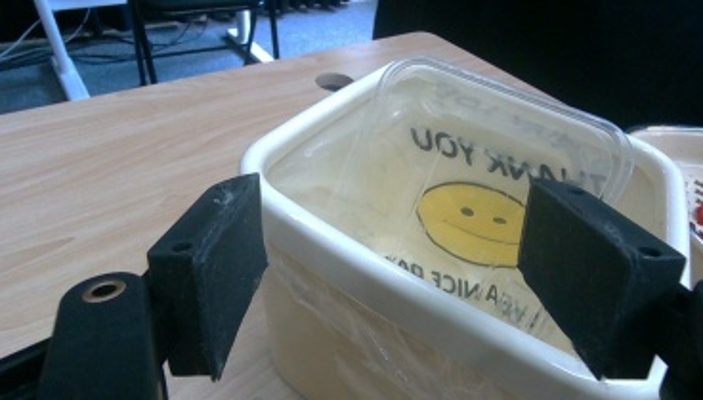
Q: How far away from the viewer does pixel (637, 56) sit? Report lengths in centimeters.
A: ~114.0 centimeters
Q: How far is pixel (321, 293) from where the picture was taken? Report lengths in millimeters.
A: ~148 millimeters
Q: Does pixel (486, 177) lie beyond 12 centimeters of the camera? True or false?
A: True
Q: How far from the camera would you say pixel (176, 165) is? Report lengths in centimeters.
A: ~37.4 centimeters
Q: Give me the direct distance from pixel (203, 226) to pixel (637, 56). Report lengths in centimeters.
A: ~140.8 centimeters
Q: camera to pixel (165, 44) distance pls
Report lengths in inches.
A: ~74.6 inches
